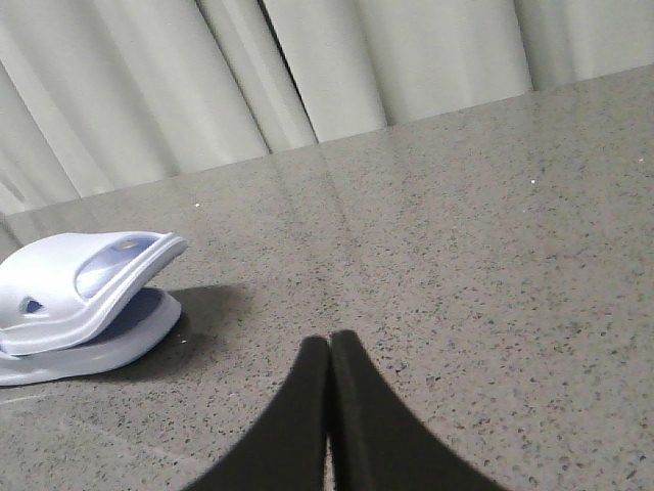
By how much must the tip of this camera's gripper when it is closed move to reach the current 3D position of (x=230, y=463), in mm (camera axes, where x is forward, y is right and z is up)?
(-50, -14, 1)

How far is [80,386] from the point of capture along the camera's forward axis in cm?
36.6

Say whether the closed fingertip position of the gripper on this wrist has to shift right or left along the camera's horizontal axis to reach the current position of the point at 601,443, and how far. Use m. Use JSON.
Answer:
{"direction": "right", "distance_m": 0.107}

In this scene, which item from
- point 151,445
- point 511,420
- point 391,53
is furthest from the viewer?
point 391,53

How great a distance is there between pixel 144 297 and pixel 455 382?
245mm

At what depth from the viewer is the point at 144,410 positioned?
31.8 centimetres

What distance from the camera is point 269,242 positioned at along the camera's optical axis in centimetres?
45.8

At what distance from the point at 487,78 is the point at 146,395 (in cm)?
46.5

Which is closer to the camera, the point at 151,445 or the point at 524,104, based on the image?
the point at 151,445

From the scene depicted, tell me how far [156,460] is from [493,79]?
0.49 meters

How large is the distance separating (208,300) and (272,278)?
56 mm

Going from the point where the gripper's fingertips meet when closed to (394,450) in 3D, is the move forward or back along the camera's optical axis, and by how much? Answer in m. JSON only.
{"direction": "back", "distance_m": 0.048}

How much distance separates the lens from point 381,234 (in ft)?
1.31

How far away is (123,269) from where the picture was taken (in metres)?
0.33

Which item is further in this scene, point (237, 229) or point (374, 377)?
point (237, 229)

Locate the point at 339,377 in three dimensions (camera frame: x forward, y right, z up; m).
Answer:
(0.091, 0.002, -0.026)

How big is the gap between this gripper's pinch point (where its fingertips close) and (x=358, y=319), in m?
0.20

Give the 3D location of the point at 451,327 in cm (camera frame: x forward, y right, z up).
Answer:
(28.5, 6.8, -5.3)

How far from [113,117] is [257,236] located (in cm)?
41.2

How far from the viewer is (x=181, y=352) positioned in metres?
0.36

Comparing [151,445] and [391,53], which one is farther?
[391,53]

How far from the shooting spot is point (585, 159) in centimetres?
39.1

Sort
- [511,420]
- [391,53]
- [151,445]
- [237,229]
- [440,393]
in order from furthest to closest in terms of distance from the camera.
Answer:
[391,53], [237,229], [151,445], [440,393], [511,420]

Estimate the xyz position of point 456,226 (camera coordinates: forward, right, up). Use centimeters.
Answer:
(37.3, 9.3, 0.6)

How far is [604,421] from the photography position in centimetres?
20.8

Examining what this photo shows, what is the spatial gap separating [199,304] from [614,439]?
11.86 inches

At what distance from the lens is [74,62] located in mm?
697
